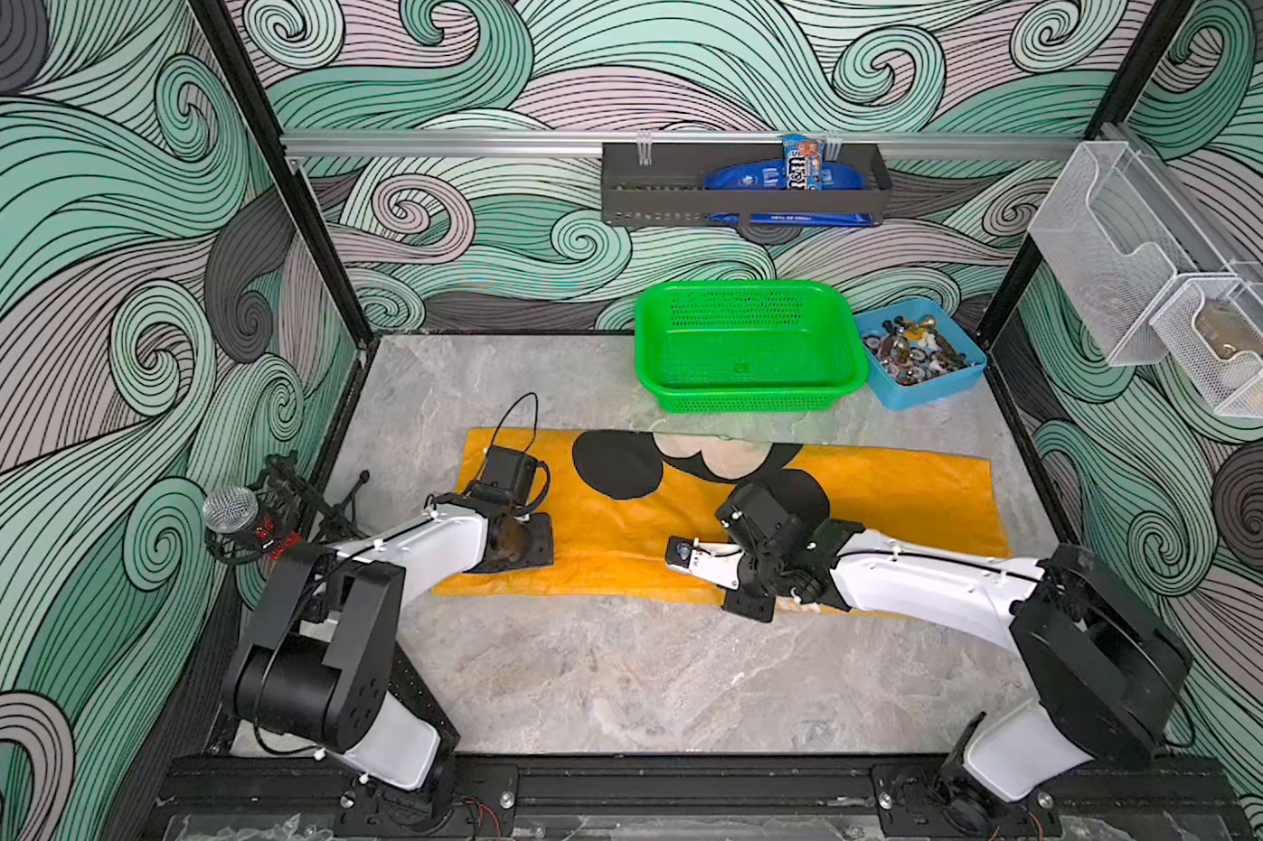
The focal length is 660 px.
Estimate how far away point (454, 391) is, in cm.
115.0
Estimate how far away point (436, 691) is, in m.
0.830
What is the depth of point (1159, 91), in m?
0.859
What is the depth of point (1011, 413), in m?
1.189
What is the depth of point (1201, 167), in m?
0.798
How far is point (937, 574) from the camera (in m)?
0.540
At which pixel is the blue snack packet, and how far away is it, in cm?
(804, 164), 91.5 cm
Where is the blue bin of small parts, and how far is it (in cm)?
(917, 352), 119.9 cm
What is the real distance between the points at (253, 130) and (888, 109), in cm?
91.3
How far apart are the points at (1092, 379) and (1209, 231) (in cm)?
29.3
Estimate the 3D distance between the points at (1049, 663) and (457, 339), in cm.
104.0
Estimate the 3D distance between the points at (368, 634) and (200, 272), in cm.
61.6
